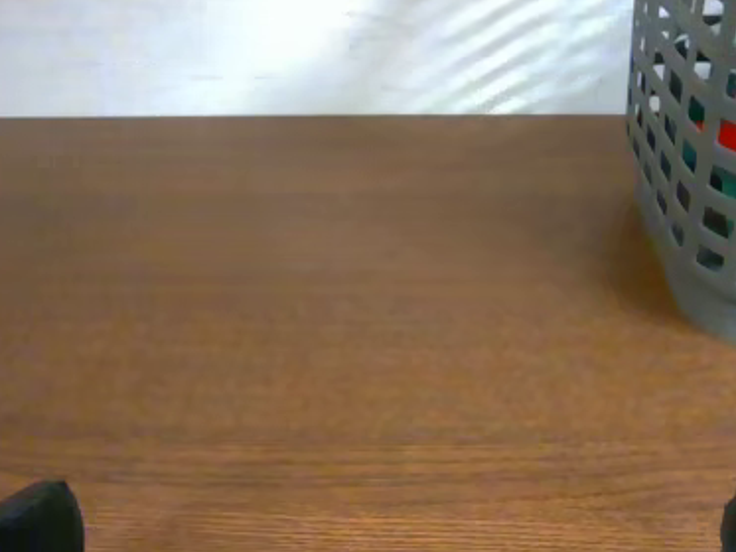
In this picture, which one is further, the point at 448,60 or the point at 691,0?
the point at 448,60

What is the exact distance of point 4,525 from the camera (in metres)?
0.081

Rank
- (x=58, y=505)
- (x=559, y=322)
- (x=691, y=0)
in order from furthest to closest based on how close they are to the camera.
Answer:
(x=559, y=322)
(x=691, y=0)
(x=58, y=505)

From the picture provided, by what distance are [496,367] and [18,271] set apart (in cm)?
32.0

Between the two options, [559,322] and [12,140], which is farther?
[12,140]

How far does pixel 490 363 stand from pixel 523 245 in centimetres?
11.7

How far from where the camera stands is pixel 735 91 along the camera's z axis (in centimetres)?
26.7

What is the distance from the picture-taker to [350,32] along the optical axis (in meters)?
0.573

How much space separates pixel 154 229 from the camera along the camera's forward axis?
1.542ft

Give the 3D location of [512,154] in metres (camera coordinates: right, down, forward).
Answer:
(0.122, -0.102, 0.533)

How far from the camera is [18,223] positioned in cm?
49.0

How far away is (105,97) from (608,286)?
0.506 meters

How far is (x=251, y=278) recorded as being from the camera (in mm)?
413

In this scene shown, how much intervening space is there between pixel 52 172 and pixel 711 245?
0.504 m

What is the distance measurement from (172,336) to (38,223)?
0.189 metres

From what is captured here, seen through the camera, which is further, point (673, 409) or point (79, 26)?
point (79, 26)

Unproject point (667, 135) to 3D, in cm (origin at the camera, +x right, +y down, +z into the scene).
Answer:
(16.9, -8.0, 35.0)

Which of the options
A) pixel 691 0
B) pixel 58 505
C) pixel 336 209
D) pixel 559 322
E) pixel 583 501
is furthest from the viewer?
pixel 336 209

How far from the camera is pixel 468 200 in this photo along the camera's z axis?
1.563 ft

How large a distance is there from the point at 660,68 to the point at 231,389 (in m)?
0.298

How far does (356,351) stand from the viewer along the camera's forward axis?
13.82 inches

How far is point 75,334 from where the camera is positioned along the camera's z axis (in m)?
0.381

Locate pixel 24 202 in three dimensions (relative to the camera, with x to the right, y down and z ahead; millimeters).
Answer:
(-265, -57, 516)
